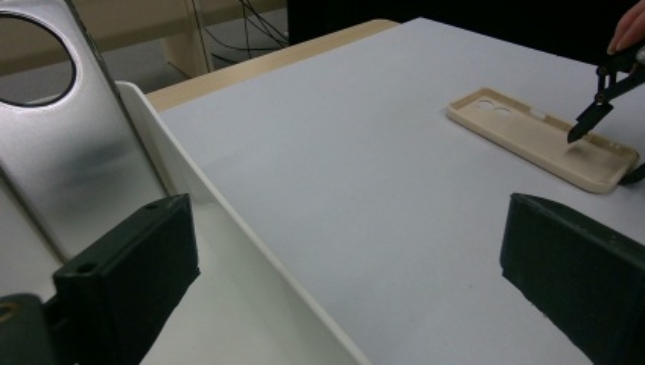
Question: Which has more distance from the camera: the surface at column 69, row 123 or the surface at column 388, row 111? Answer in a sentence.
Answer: The surface at column 388, row 111 is deeper.

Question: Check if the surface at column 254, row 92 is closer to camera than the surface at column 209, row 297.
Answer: no

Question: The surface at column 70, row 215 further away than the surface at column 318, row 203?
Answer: no

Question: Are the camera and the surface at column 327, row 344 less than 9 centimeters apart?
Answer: no

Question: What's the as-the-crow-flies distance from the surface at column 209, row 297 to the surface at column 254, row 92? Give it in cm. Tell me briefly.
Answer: Close to 28.0 centimeters.

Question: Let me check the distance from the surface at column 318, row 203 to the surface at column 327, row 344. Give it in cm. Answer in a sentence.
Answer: They're about 16.6 centimeters apart.

